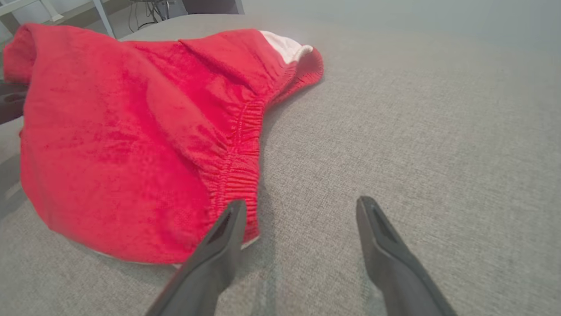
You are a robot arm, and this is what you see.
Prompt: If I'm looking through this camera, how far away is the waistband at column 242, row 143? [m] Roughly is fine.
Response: The camera is separated from the waistband at column 242, row 143 by 0.18 m.

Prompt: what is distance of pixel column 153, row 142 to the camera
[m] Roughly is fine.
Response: Relative to the camera, pixel column 153, row 142 sits at a depth of 0.17 m.

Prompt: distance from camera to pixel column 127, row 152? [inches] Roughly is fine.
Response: In camera coordinates, pixel column 127, row 152 has a depth of 6 in.

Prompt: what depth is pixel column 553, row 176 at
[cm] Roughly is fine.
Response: The distance between the lens and pixel column 553, row 176 is 14 cm.

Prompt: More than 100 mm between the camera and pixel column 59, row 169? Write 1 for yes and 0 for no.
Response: 1

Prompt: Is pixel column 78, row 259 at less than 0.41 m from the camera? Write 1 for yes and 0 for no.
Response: 1

